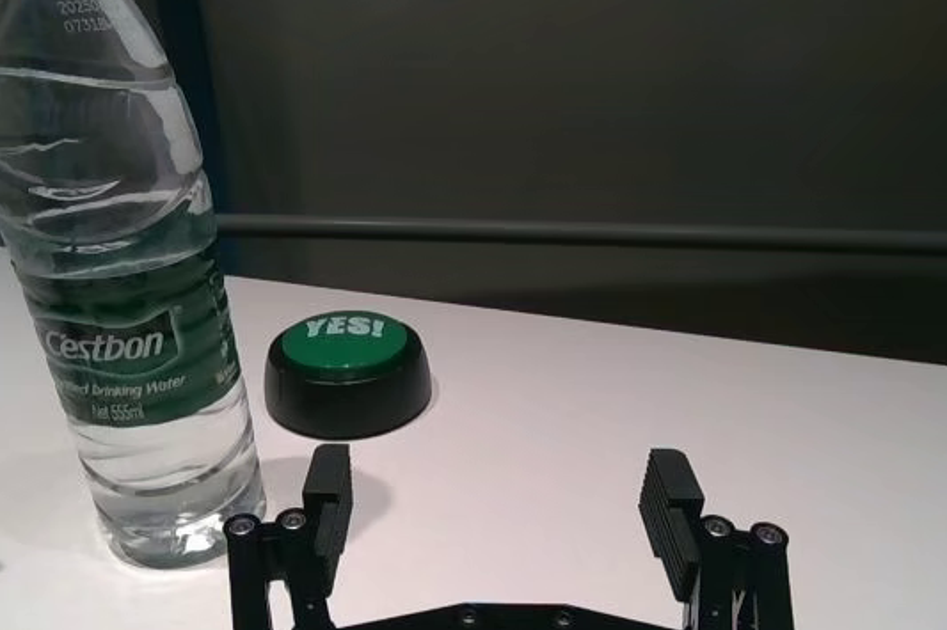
What does the green-topped black button near (347, 371) measure across, in mm?

about 82 mm

From the bottle near (89, 155), how far is the green-topped black button near (347, 371), in mm?

about 167 mm

Compute the depth of the green-topped black button near (347, 371) in camera coordinates. [mm]

about 339 mm

